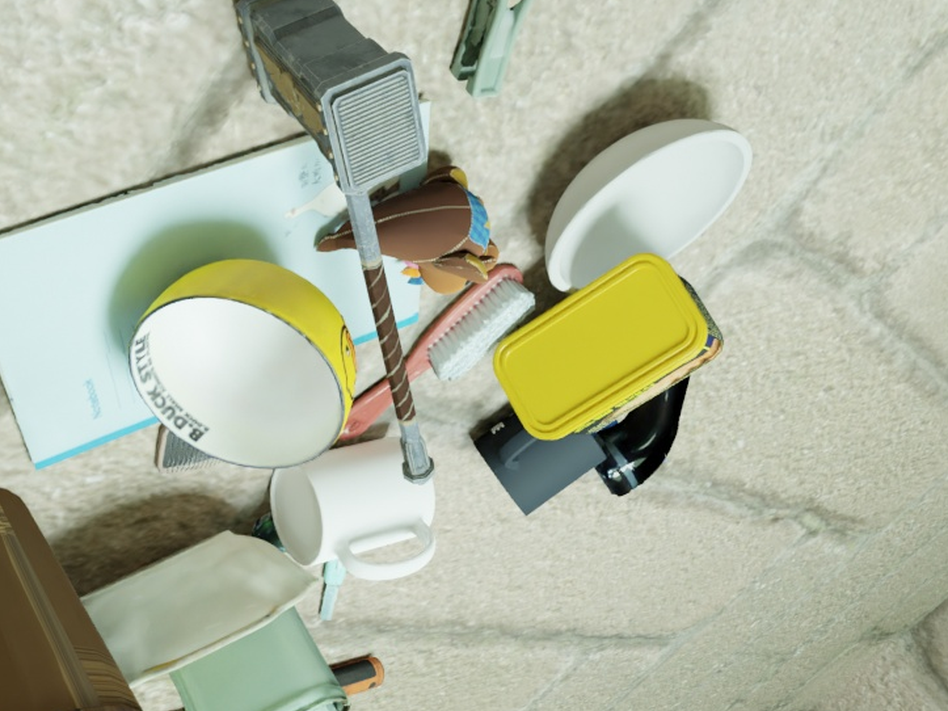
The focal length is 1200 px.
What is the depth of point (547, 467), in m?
0.89
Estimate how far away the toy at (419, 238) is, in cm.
69.1
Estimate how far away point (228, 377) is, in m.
0.60
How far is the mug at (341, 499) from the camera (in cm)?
82.8
